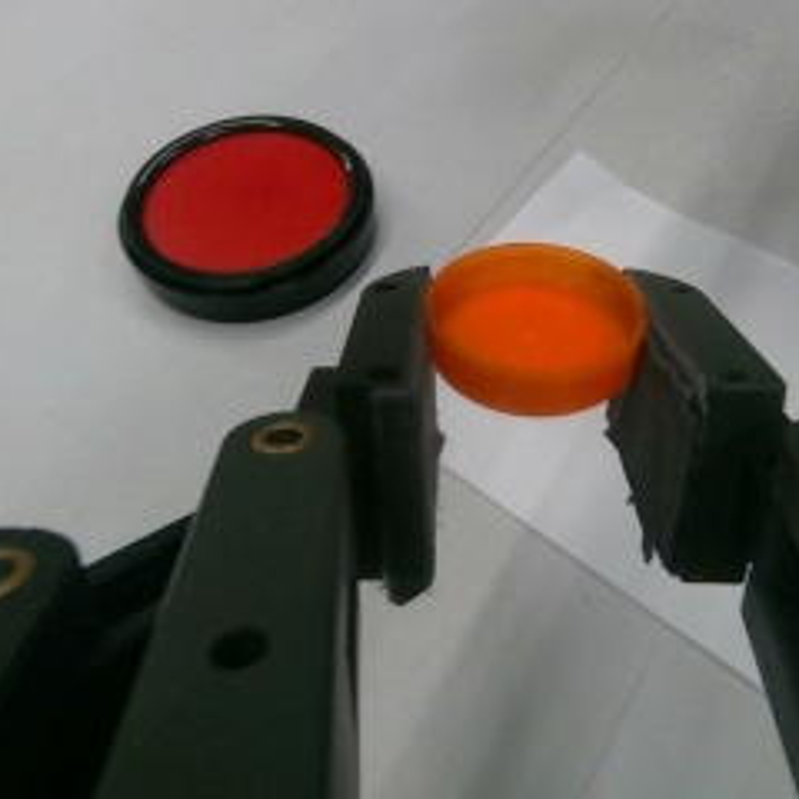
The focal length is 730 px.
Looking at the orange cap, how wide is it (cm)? 2.5
